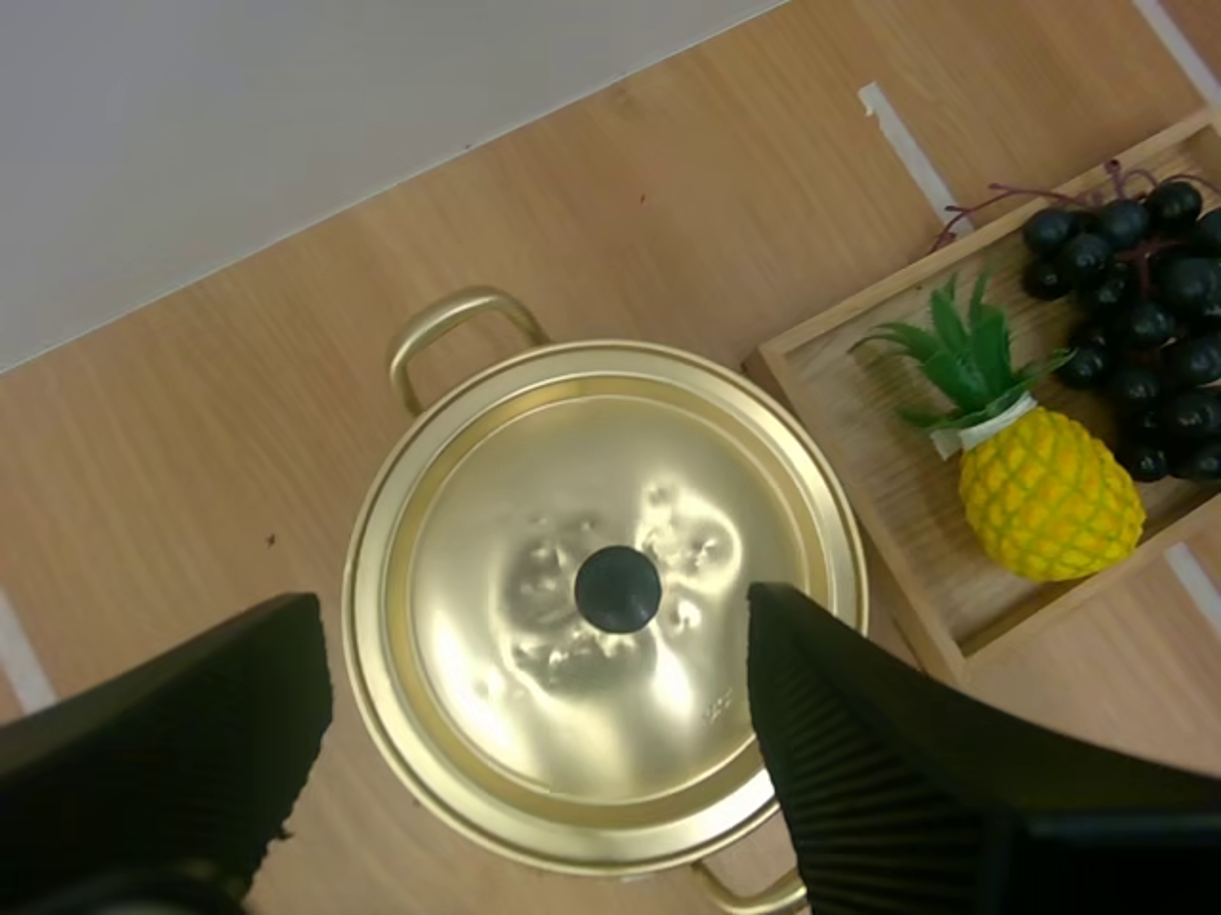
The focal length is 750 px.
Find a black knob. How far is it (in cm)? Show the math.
Pixel: (619, 589)
Endpoints: (618, 546), (618, 633)
Size in the image = 633 - 546 = 87 px
Real size ≈ 2.6 cm
Depth = focal length × real size / size in the image = 750 × 2.6 / 87 = 22.4 cm
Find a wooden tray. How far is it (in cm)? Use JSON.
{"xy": [870, 410], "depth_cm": 33.0}
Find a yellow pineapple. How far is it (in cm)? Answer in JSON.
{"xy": [1040, 488], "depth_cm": 27.4}
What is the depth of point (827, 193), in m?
0.35
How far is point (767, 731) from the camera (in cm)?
10.9
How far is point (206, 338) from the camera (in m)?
0.32
